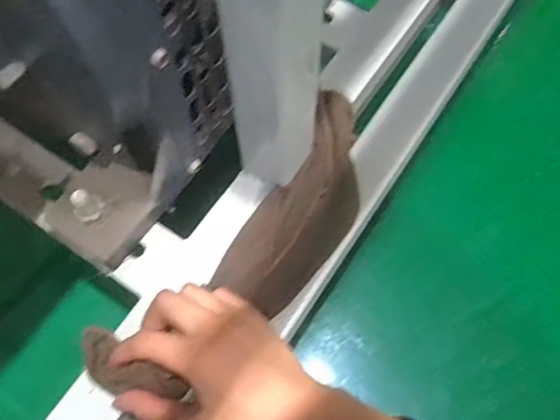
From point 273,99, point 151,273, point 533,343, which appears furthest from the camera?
point 533,343

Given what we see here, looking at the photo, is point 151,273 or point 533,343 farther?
point 533,343

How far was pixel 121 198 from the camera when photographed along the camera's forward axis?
0.384 metres

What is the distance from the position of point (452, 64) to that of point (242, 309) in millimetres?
300

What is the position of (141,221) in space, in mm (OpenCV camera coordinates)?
(-99, 8, 388)

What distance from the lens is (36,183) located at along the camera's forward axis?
1.391 feet

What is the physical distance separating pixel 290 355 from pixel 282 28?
206 mm

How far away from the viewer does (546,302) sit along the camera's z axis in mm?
575

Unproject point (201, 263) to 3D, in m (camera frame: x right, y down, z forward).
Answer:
(-0.056, 0.039, 0.388)

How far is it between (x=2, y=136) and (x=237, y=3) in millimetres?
278

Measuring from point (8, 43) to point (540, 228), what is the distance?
1.753 feet

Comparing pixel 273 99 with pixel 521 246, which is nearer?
pixel 273 99

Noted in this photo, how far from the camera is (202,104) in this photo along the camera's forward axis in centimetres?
36.7

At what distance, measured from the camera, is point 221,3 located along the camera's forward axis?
261 mm

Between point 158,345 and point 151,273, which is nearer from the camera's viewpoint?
point 158,345

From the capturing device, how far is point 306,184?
0.404 meters

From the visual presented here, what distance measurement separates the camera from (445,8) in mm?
504

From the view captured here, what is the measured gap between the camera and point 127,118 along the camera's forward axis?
0.336 m

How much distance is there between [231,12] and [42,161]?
0.243 meters

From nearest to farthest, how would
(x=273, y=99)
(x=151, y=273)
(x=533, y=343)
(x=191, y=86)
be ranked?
(x=273, y=99) → (x=191, y=86) → (x=151, y=273) → (x=533, y=343)

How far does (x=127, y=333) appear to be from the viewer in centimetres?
37.1

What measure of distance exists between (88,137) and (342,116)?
18.9 centimetres

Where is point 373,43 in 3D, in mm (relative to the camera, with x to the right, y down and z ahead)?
(85, -151, 495)
